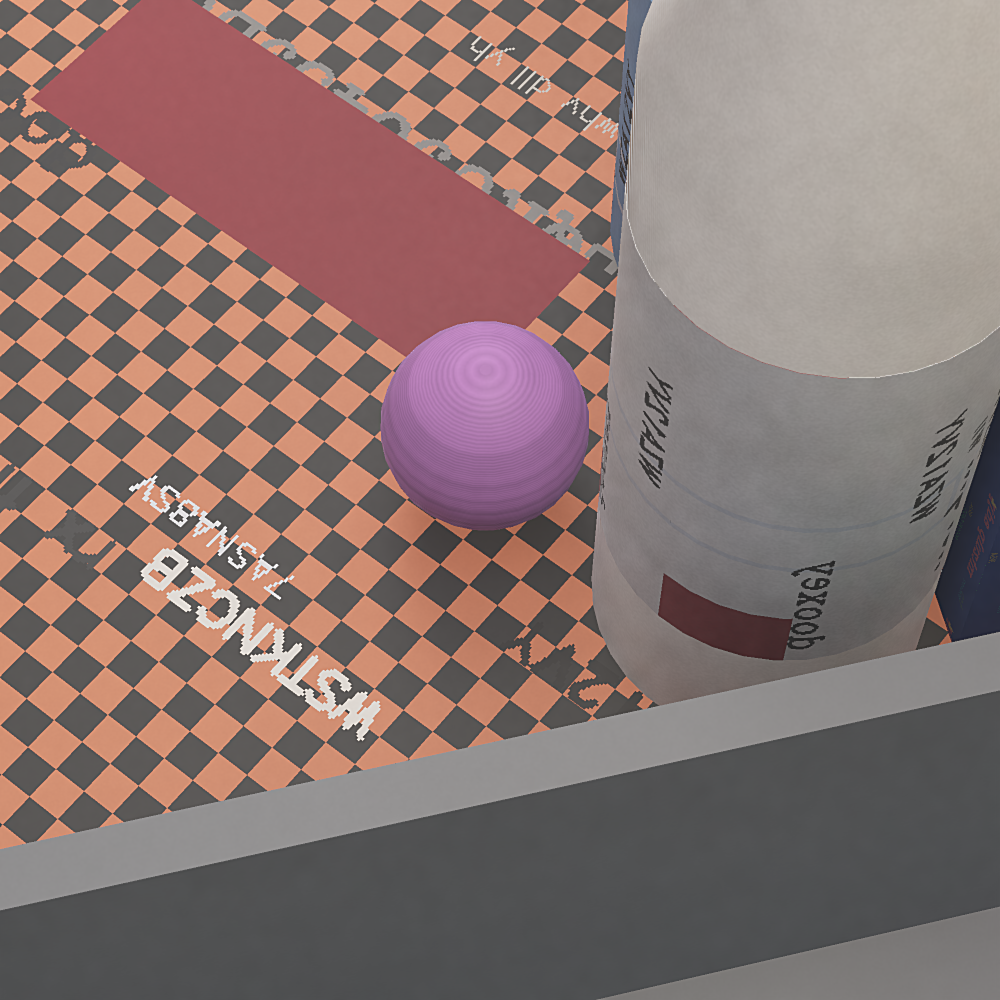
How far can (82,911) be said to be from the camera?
452 millimetres

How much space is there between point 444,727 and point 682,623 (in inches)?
2.61

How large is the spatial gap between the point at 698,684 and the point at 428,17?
210mm

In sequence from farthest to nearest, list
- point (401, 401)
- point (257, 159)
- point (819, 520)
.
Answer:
point (257, 159) → point (401, 401) → point (819, 520)

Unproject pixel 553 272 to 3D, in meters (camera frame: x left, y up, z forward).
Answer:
(-0.013, 0.055, 0.652)

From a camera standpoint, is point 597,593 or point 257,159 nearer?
point 597,593

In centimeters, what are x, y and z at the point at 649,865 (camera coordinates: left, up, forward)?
(-2.8, -6.8, 49.8)

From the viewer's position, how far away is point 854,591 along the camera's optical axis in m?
0.533

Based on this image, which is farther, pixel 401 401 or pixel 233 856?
pixel 401 401

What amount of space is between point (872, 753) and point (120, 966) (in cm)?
13.9

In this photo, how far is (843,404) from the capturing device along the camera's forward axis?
1.535 feet

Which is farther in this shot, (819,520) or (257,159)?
(257,159)

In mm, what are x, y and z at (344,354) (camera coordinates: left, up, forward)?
(37, 35, 640)

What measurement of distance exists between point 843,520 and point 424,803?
10.5 centimetres

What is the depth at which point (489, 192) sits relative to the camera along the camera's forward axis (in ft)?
2.177

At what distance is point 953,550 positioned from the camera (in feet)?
1.927

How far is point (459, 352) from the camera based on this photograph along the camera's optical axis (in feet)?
1.922

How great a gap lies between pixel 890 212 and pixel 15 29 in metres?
0.331

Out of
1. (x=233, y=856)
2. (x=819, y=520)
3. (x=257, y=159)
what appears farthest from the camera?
(x=257, y=159)

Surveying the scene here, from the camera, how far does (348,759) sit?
0.588 metres

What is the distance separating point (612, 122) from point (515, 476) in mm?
131

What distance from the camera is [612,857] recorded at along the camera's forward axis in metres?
0.489

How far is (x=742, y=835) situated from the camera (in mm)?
496
